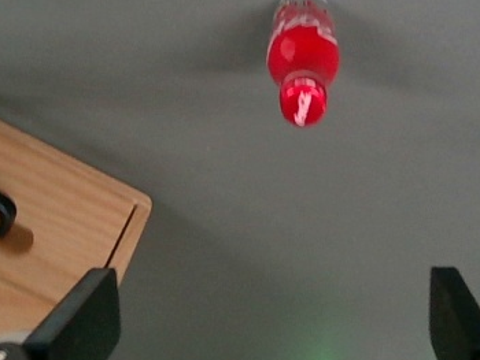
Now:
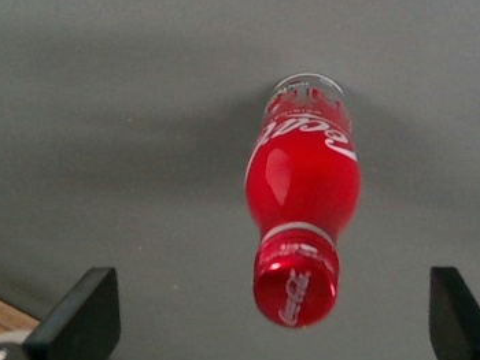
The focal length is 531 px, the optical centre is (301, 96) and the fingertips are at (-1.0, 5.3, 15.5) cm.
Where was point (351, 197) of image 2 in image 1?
[334, 65]
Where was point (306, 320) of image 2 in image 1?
[310, 122]
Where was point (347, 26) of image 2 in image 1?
out of view
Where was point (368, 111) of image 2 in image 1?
[346, 18]
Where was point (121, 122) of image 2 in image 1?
[168, 28]
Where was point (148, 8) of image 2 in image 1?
out of view
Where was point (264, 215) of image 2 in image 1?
[281, 73]
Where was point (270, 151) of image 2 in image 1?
[283, 38]
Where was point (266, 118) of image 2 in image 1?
[276, 20]
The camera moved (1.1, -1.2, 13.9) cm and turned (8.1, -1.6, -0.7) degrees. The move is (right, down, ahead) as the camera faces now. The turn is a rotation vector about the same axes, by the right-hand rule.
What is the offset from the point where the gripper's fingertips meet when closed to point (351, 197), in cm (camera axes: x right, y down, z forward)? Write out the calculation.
In image 1: (334, 65)
Lens distortion: small
Corrected for the turn = (334, 65) rotated by (-8.1, 1.6, 0.7) degrees = (349, 141)
Shift in y = 141 - 197 = -56 px
Pixels from centre = 141 - 96 = 45 px
Depth = (focal length * move down - pixels from centre * move ahead) / shift = (531 * (-1.2) - 45 * 13.9) / (-56) = (-637.2 - 625.5) / (-56) = -1262.7 / (-56) = 22.5 cm
Right of the camera = (x - centre x) * depth / focal length = (351 - 301) * 22.5 / 531 = 2.1 cm
Down from the camera = (y - centre y) * depth / focal length = (197 - 96) * 22.5 / 531 = 4.3 cm
From the fingertips = (right, down, depth) - fingertips = (2.1, 4.3, 22.5) - (-1.0, 5.3, 15.5) = (3.1, -1.0, 7.0) cm
Between the fingers? no
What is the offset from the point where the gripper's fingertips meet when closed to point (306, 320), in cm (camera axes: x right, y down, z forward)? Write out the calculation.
In image 1: (310, 122)
Lens distortion: small
Corrected for the turn = (310, 122) rotated by (-8.1, 1.6, 0.7) degrees = (324, 199)
Shift in y = 199 - 320 = -121 px
Pixels from centre = 199 - 96 = 103 px
Depth = (focal length * move down - pixels from centre * move ahead) / shift = (531 * (-1.2) - 103 * 13.9) / (-121) = (-637.2 - 1431.7) / (-121) = -2068.9 / (-121) = 17.1 cm
Right of the camera = (x - centre x) * depth / focal length = (306 - 301) * 17.1 / 531 = 0.2 cm
Down from the camera = (y - centre y) * depth / focal length = (320 - 96) * 17.1 / 531 = 7.2 cm
From the fingertips = (right, down, depth) - fingertips = (0.2, 7.2, 17.1) - (-1.0, 5.3, 15.5) = (1.2, 1.9, 1.6) cm
Between the fingers? no
